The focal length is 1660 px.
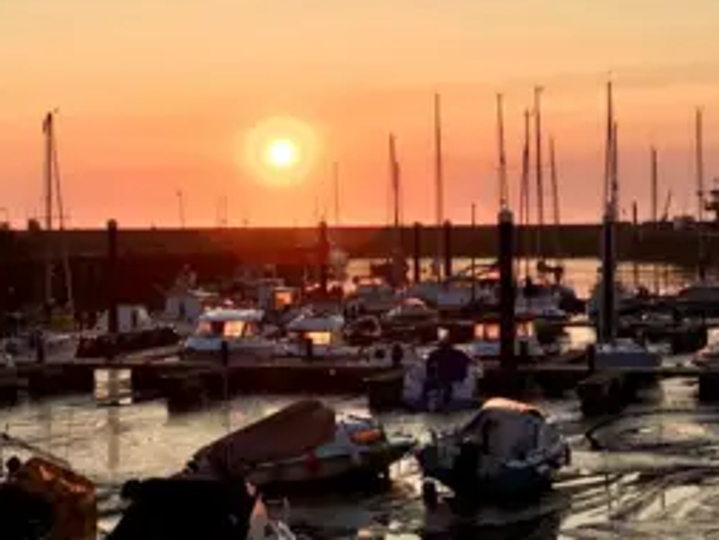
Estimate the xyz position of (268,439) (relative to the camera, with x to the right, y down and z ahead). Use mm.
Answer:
(-1892, 3505, 34567)

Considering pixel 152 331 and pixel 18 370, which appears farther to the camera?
pixel 152 331

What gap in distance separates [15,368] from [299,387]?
391 inches

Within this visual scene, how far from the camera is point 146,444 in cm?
4467

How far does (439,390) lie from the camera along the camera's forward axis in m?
50.9

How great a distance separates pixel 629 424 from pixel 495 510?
49.0 feet

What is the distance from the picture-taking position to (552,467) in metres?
34.7

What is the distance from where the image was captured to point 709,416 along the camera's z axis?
4844 cm

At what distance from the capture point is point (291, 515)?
32850 mm

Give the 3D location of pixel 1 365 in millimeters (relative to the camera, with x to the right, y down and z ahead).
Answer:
(-12394, 3301, 57282)

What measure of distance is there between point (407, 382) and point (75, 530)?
27.6m

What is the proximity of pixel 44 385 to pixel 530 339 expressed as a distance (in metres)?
18.7

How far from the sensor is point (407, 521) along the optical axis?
32.1m

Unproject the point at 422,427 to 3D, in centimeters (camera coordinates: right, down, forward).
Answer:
(176, 446, 4737)

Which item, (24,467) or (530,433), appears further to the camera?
(530,433)

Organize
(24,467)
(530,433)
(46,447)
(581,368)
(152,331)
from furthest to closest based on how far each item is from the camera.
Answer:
1. (152,331)
2. (581,368)
3. (46,447)
4. (530,433)
5. (24,467)

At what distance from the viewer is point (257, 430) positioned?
34.8 m

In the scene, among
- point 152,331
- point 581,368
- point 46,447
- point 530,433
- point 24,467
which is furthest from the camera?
point 152,331

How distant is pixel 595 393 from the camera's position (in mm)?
49590

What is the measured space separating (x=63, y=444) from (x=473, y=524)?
56.0 feet

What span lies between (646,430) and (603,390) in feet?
15.1

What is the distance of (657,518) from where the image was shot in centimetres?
3157
